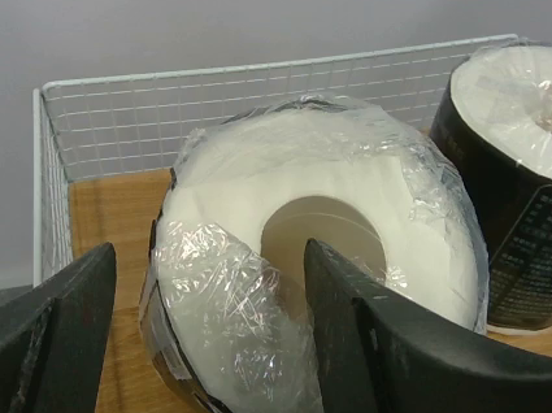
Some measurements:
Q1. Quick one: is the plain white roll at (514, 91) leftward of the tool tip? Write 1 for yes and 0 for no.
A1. 0

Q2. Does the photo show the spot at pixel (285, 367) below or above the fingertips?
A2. below

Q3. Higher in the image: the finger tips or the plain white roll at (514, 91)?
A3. the plain white roll at (514, 91)

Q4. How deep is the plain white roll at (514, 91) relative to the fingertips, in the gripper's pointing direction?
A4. 87 mm

